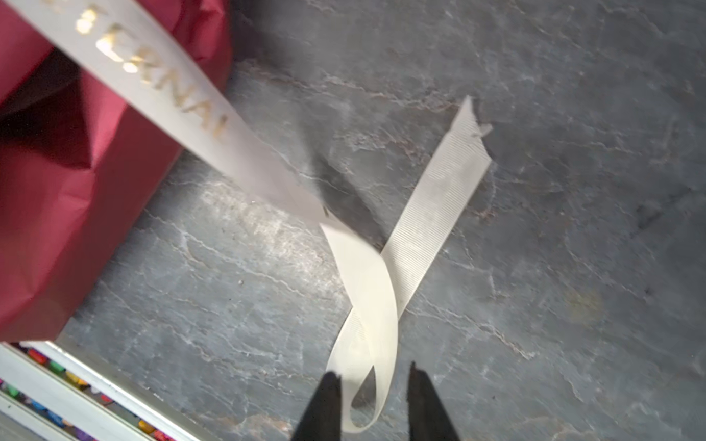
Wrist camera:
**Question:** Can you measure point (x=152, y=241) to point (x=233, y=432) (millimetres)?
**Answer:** 115

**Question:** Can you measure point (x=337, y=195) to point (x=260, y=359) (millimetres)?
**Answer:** 100

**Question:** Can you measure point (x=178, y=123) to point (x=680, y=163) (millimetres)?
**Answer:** 215

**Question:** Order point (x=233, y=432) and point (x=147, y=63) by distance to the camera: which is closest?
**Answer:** point (x=147, y=63)

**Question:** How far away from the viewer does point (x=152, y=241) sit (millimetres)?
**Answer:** 191

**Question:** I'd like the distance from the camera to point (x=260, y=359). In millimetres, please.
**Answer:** 202

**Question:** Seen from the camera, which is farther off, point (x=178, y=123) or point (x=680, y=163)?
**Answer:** point (x=680, y=163)

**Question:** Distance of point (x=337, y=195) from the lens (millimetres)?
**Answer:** 175

